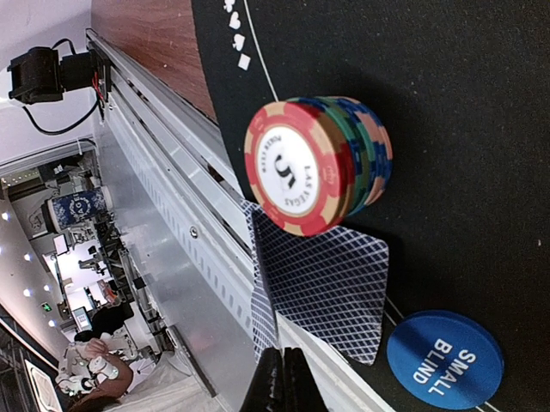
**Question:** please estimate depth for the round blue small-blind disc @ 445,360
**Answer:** 82 mm

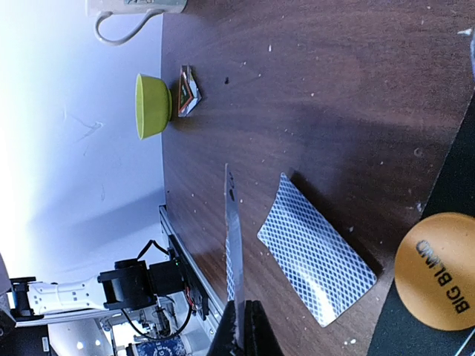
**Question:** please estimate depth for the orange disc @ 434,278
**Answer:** 71 mm

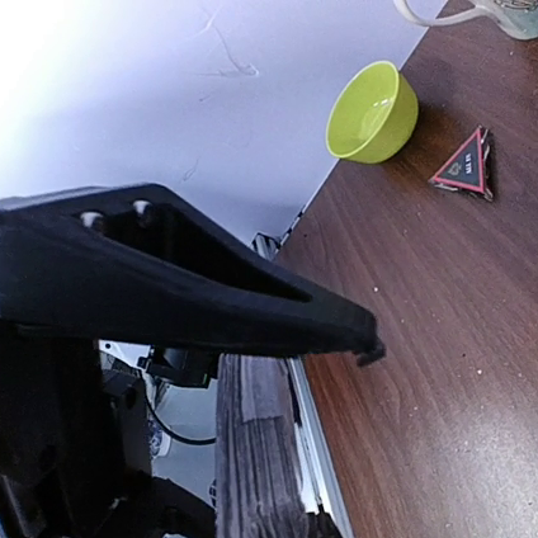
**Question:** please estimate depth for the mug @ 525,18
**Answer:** 253 mm

